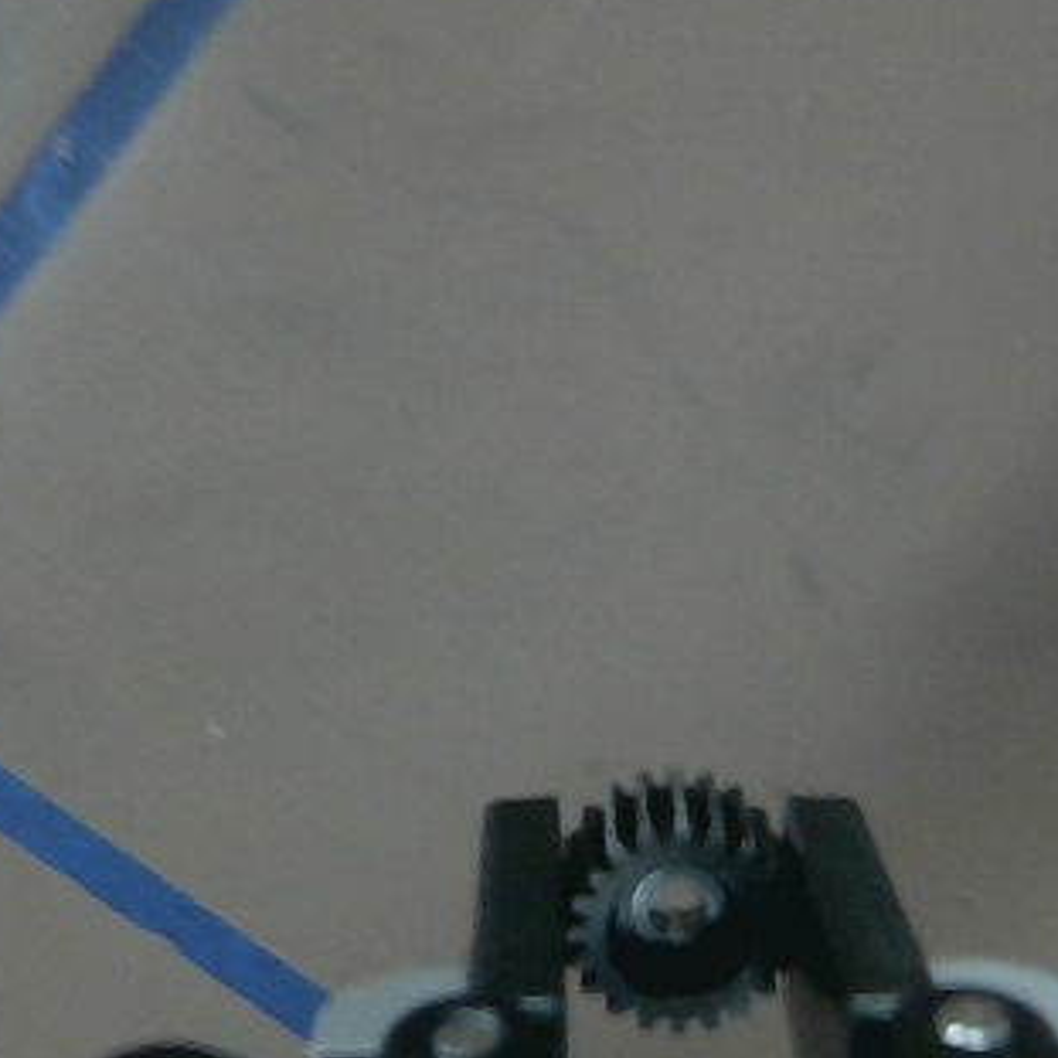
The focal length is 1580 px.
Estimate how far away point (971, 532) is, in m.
0.258
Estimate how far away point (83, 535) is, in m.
0.254
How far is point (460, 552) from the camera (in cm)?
25.6
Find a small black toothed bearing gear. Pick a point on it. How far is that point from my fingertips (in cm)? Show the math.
Where the fingertips would meet: pixel (671, 899), depth ≈ 16.0 cm
Small black toothed bearing gear: pixel (671, 865), depth ≈ 14.1 cm
Ahead = object depth − fingertip depth = 14.1 − 16.0 = -1.9 cm
Right of the fingertips ≈ -0.1 cm
Down from the fingertips ≈ -1.0 cm
Straight-line distance = √(ahead² + right² + down²) = √((-1.9)² + (-0.1)² + (-1.0)²) = 2.1 cm
